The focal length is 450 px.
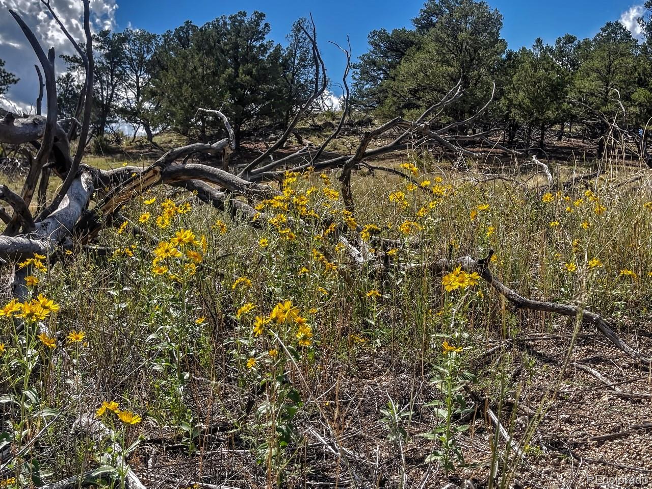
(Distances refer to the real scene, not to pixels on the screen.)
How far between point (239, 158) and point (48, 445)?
18.6 metres

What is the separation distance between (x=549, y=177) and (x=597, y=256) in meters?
2.12

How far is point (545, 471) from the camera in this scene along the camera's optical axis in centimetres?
162

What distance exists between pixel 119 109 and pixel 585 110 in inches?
923

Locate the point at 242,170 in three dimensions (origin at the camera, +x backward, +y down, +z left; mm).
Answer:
(-4691, -771, 860)

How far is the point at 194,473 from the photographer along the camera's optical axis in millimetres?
1628

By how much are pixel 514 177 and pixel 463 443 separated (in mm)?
3652

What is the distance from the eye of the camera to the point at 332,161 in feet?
15.0

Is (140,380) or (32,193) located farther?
(32,193)

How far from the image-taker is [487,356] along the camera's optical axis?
233 cm

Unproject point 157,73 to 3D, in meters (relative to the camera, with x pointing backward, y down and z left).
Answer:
(-29.70, -11.23, 11.03)

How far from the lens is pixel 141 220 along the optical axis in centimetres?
253

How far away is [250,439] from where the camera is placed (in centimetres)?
168

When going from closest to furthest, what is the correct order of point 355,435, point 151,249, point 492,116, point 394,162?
point 355,435, point 151,249, point 394,162, point 492,116

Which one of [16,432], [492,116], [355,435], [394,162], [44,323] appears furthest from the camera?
[492,116]

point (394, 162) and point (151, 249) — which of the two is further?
point (394, 162)

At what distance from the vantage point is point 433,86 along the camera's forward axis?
20.2 meters

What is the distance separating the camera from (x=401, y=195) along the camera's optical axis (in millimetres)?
2989

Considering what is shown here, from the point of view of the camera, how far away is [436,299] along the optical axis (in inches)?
105

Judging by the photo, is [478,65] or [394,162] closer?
[394,162]

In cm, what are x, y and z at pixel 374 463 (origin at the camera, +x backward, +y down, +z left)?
(-166, 80, -18)

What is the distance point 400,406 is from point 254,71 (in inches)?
840

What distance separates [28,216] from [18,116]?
131cm
